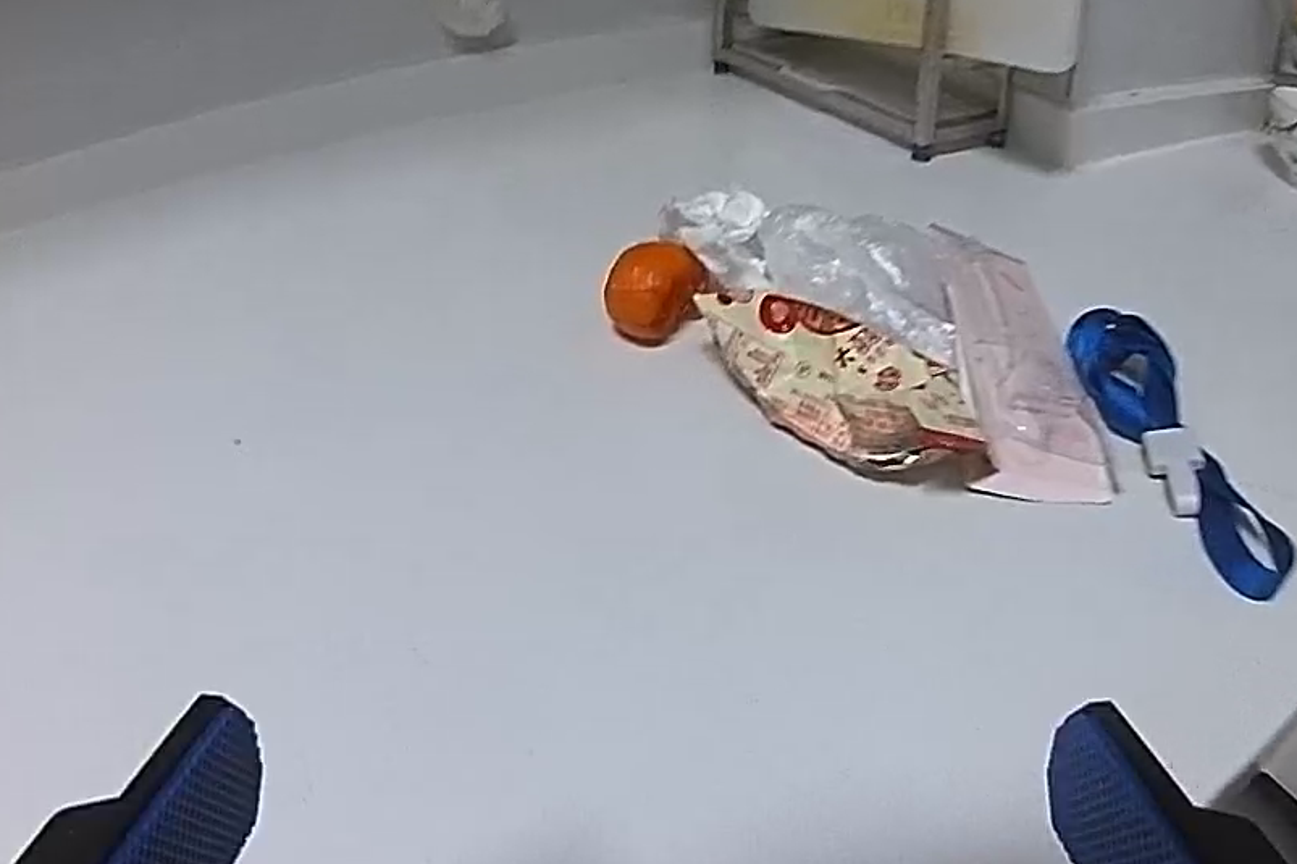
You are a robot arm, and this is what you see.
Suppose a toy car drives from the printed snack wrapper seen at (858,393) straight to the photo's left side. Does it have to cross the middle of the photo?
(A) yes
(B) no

A

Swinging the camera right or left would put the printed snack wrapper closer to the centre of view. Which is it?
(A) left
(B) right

B

